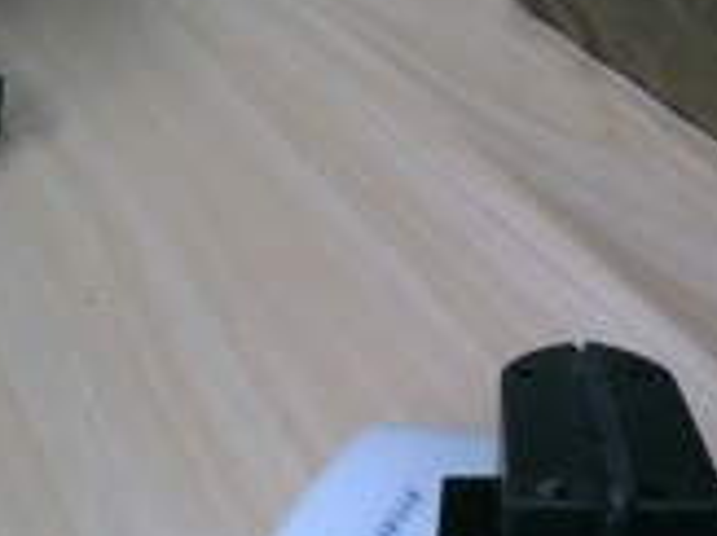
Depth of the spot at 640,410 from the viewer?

Close to 8.5 cm.

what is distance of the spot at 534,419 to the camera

Depth: 8.6 cm.

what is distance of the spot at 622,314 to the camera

16.9 cm, roughly.

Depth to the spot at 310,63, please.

It's about 24.7 cm away.

